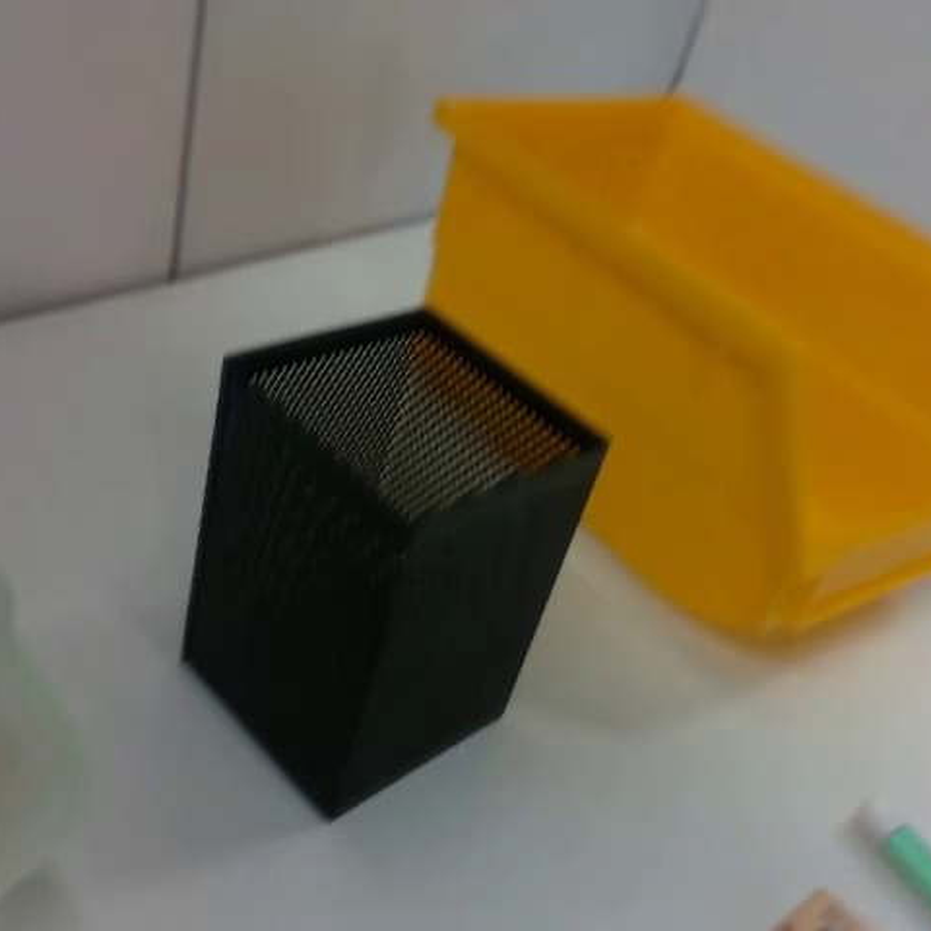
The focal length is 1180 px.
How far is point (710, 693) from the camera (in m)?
0.391
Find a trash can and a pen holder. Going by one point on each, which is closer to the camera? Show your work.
Trash can: at (747, 386), depth ≈ 36.5 cm
Pen holder: at (379, 623), depth ≈ 27.5 cm
Depths: 27.5 < 36.5
Closer to the camera: pen holder
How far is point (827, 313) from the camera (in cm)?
48.7
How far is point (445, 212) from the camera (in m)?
0.470
